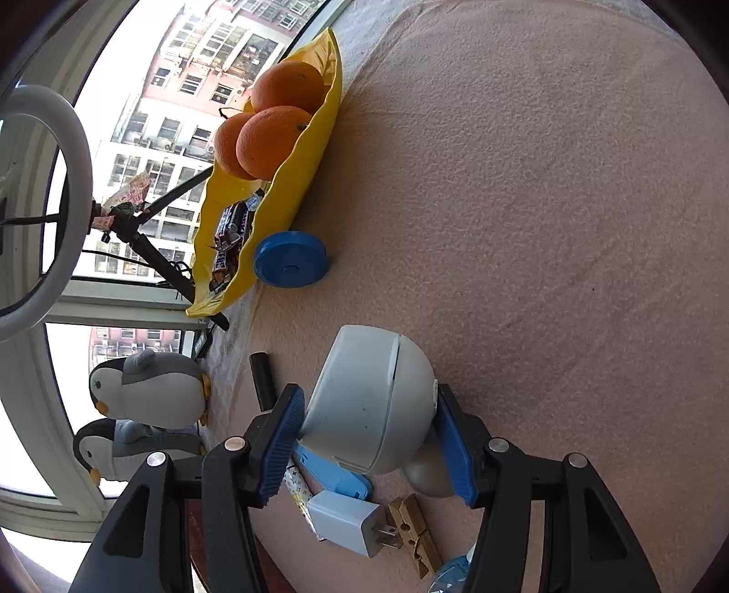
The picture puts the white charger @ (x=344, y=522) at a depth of 13.2 cm.
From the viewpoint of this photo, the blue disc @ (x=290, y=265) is 17.4 cm away.
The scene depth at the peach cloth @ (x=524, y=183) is 10.3 cm.
